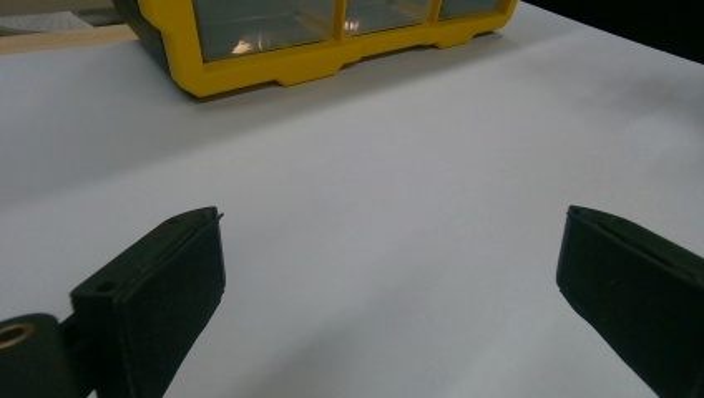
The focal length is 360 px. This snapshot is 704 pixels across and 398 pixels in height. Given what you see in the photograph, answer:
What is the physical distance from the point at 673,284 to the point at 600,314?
2.0 cm

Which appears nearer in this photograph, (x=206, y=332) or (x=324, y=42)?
(x=206, y=332)

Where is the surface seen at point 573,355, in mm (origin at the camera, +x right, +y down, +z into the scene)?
(93, 66, 150)

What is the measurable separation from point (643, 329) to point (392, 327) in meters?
0.094

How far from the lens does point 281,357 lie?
0.447 feet

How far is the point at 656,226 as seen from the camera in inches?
8.57

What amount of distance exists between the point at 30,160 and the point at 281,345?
6.99 inches

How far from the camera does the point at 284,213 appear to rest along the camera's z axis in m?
0.190

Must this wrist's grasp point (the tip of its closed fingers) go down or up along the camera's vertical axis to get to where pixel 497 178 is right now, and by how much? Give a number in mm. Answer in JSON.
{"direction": "up", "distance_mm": 21}

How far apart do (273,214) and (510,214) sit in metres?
0.135

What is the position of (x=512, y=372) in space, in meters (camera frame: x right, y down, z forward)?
(0.064, 0.069, 0.142)

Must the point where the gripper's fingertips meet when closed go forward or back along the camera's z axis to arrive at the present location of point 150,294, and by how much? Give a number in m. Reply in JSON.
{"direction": "back", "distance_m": 0.053}

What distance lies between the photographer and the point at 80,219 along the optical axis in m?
0.171

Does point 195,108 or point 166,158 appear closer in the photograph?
point 166,158

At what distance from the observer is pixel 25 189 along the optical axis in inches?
7.10

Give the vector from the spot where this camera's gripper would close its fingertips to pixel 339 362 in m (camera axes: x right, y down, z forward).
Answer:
(-0.015, 0.055, 0.024)

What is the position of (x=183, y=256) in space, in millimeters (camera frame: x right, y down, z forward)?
(-33, 11, 70)

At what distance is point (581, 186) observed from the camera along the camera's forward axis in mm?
238

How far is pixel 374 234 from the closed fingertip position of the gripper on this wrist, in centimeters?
7.4

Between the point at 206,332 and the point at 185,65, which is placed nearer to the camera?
the point at 206,332

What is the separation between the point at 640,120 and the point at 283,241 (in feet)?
1.098

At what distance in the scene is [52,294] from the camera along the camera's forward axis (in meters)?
0.143

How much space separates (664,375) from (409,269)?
0.110m

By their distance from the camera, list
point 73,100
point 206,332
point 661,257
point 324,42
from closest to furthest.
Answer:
point 661,257
point 206,332
point 73,100
point 324,42

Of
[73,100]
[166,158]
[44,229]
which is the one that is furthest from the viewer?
[73,100]

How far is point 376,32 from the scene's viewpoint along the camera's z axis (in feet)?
1.069

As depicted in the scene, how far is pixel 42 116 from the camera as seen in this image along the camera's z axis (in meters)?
0.224
